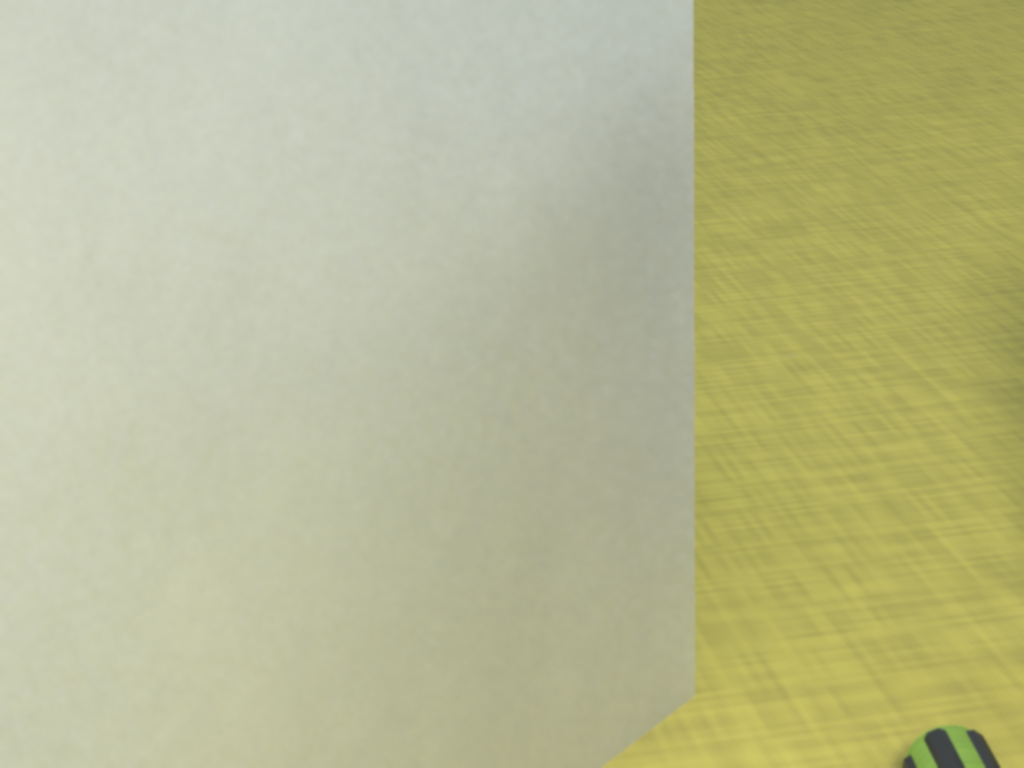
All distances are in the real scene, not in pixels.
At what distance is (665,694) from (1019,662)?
0.10 meters

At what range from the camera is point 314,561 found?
1.195 ft

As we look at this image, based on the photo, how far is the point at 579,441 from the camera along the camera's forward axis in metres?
0.43

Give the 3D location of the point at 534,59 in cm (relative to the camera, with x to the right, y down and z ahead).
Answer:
(0.5, -6.6, 38.7)

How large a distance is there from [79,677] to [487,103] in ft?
0.45

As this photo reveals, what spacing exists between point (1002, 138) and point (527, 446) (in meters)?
0.68

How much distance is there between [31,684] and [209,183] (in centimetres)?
8.9

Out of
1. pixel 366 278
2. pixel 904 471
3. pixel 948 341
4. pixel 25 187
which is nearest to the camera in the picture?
pixel 25 187

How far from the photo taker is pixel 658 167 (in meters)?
0.43

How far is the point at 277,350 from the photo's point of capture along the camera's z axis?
0.34 metres

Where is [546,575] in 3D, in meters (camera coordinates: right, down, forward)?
(0.008, 0.043, 0.428)

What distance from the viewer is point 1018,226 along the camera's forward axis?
868 millimetres

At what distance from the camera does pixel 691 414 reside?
0.46 meters

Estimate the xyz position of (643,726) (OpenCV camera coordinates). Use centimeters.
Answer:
(3.3, 8.5, 47.5)

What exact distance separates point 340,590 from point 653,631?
0.396 ft

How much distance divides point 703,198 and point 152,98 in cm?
64.0

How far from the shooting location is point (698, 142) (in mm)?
1035

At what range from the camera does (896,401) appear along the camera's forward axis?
67.6 cm

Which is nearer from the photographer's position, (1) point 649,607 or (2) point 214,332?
(2) point 214,332

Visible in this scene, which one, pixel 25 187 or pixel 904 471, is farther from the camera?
pixel 904 471

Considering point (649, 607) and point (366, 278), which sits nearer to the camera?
point (366, 278)

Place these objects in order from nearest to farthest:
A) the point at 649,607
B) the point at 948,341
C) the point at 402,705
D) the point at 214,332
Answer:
1. the point at 214,332
2. the point at 402,705
3. the point at 649,607
4. the point at 948,341

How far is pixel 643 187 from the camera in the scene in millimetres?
427
